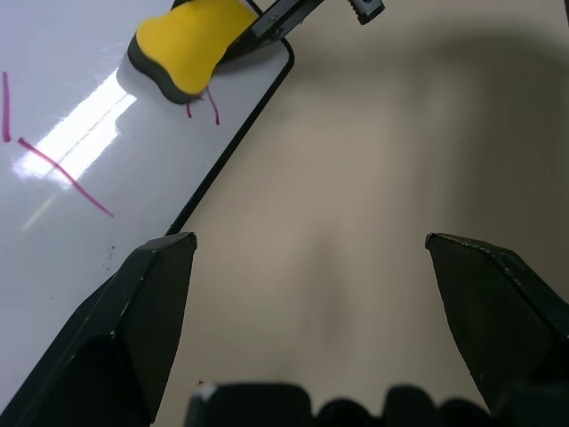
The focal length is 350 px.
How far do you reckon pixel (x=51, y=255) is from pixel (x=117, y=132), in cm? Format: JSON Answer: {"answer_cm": 6.0}
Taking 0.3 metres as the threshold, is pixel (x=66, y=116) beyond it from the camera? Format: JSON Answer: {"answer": false}
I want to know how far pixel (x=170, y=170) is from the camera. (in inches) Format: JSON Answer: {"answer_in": 6.5}
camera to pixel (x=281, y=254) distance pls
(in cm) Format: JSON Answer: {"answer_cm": 17.0}
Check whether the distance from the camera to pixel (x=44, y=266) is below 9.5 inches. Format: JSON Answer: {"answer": true}
